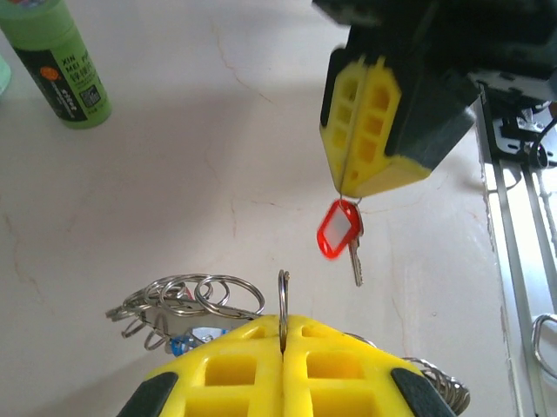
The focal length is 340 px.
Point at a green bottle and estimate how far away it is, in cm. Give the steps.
Position in the image: (62, 66)
Edges: (29, 72), (85, 44)
Size in pixels = sqrt((85 - 29)**2 + (72 - 44)**2) = 63 px
True size ~ 4.9 cm
Depth = focal length * true size / size in pixels = 340 * 4.9 / 63 = 26.4 cm
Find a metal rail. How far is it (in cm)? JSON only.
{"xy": [513, 217], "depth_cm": 31.0}
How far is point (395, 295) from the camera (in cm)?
26.1
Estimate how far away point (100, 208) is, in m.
0.28
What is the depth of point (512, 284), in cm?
27.4
